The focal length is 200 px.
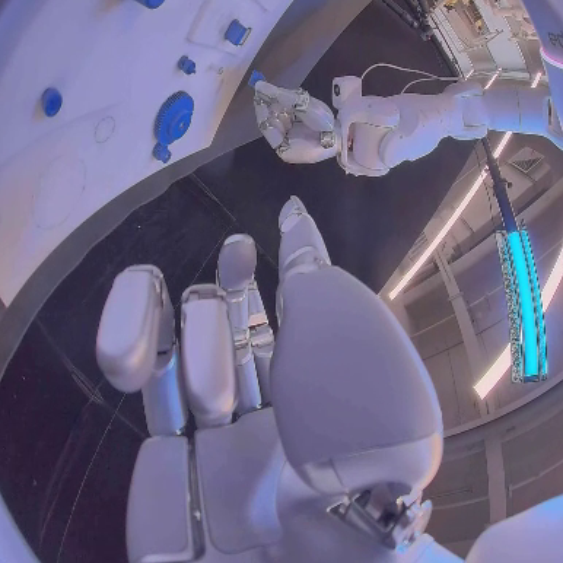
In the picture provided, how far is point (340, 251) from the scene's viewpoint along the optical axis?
110.8 cm

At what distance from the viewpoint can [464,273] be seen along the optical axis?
2.063 meters

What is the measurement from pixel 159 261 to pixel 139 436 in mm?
523

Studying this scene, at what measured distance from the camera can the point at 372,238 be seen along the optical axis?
1.115 metres

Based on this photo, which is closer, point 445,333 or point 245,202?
point 245,202

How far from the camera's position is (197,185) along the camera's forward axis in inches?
29.20

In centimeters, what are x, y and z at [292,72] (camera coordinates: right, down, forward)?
(2.1, -46.7, 43.1)

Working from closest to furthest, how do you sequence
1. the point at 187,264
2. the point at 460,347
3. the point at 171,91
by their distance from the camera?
1. the point at 171,91
2. the point at 187,264
3. the point at 460,347

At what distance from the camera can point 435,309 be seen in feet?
7.089

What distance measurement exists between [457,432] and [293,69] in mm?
2067

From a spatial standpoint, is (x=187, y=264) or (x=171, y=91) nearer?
(x=171, y=91)

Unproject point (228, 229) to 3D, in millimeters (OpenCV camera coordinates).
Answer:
(-238, -185, 851)

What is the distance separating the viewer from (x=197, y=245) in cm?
79.1

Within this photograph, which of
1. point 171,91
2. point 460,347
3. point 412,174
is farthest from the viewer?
point 460,347

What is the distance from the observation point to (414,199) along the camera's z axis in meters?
1.056

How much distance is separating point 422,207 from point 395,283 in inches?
50.52

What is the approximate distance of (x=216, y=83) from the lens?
232 millimetres

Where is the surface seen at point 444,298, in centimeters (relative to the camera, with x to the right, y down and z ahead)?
(220.2, 17.0, 209.6)

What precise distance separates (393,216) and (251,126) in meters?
0.971

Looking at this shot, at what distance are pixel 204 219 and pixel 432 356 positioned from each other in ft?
9.498

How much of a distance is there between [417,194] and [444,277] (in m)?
1.595

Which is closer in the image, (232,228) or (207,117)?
(207,117)

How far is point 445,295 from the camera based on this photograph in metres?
2.088
